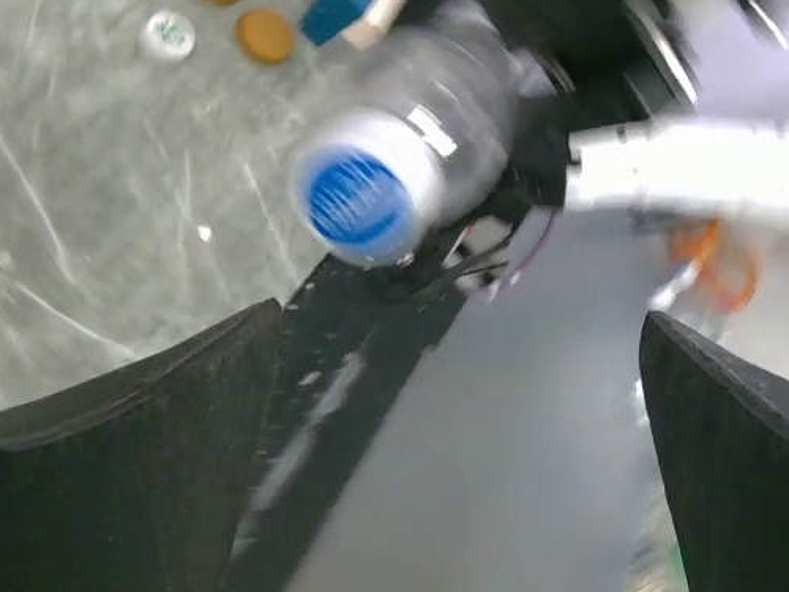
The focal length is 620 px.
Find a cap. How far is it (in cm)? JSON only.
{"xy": [166, 37], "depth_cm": 39.0}
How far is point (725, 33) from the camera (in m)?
0.658
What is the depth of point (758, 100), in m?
0.708
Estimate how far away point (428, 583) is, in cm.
47.7
